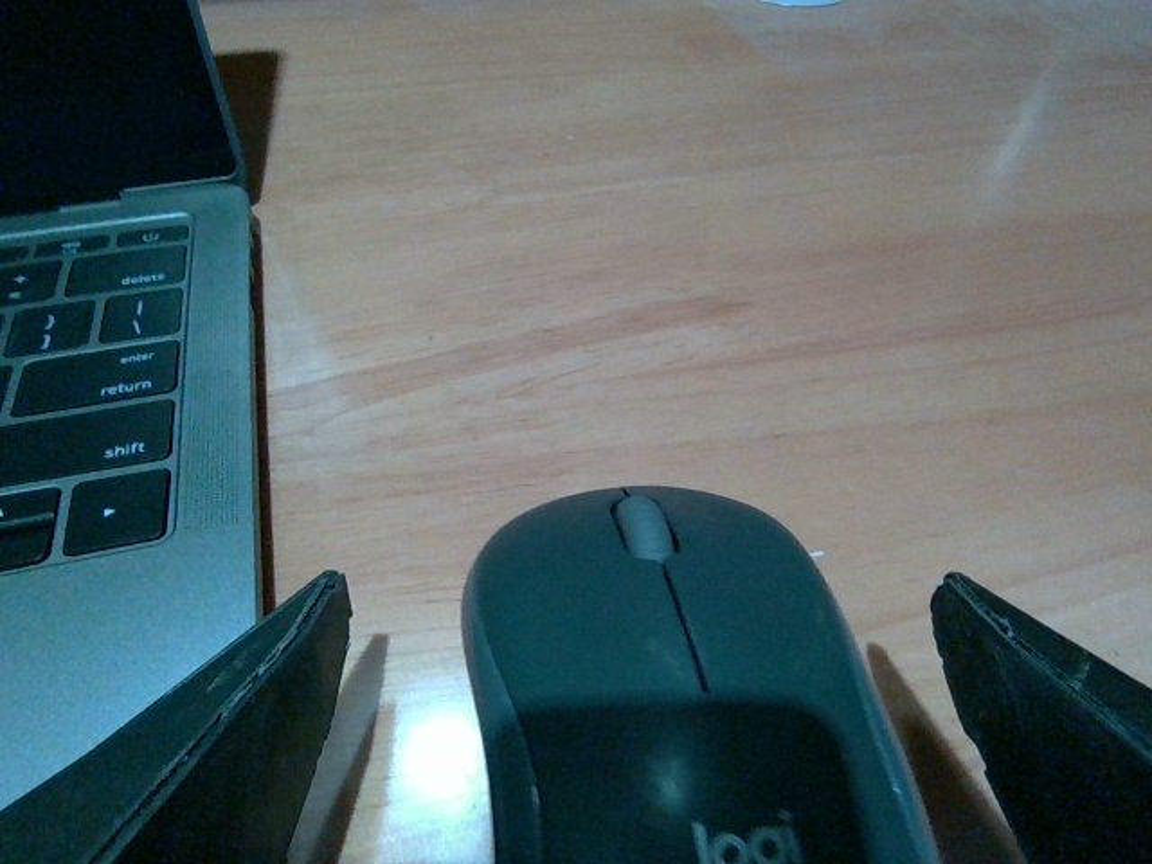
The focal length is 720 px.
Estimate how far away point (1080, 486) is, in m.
0.168
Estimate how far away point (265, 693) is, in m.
0.078
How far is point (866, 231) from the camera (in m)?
0.236
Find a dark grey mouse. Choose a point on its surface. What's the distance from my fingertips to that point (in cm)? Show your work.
Where the fingertips would meet: at (633, 601), depth ≈ 10.0 cm
Dark grey mouse: at (675, 693), depth ≈ 8.7 cm
Forward = object depth - fingertip depth = 8.7 - 10.0 = -1.3 cm
Right of the fingertips ≈ 0.4 cm
Down from the fingertips ≈ 0.8 cm
Distance = sqrt(forward^2 + right^2 + down^2) = sqrt((-1.3)^2 + 0.4^2 + 0.8^2) = 1.6 cm
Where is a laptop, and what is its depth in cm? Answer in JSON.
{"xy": [89, 449], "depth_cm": 14.4}
